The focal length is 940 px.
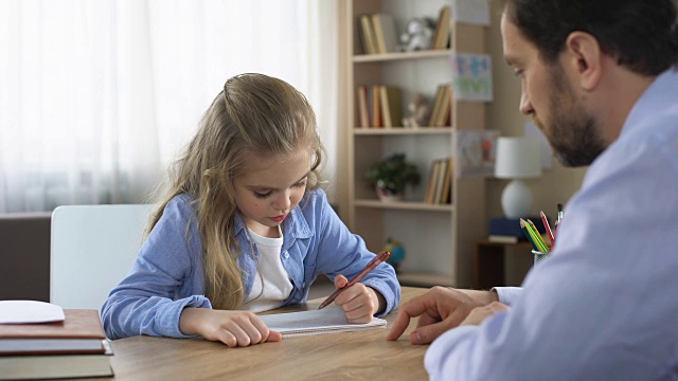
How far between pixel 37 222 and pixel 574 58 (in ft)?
8.72

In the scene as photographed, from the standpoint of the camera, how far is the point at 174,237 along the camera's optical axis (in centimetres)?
175

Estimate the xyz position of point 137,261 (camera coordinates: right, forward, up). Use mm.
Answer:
(-368, 1714, -130)

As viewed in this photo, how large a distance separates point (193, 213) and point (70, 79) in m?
2.49

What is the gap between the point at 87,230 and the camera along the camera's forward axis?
213 cm

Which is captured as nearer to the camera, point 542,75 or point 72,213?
point 542,75

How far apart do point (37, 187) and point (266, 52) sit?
1.56 meters

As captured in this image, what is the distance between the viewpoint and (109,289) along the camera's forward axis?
2146mm

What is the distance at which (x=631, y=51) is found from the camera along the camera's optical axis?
107cm

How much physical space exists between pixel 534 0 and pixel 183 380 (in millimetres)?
654

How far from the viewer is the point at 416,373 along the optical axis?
50.8 inches

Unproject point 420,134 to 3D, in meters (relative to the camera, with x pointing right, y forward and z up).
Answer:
(0.48, 5.51, 0.33)

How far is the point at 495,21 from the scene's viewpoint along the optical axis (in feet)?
17.2

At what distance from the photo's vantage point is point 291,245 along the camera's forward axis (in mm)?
1951

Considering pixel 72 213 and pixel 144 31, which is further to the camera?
pixel 144 31

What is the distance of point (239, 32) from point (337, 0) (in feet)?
2.75

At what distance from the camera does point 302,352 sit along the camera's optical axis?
1403 mm

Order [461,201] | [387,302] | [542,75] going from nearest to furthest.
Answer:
[542,75], [387,302], [461,201]

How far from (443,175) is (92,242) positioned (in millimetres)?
3237

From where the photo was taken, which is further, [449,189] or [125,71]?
[449,189]

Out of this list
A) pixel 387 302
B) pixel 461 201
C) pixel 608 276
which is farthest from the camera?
pixel 461 201

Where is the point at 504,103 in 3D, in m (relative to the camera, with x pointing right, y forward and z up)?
(0.93, 5.27, 0.49)

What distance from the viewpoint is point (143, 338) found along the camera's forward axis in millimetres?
1530
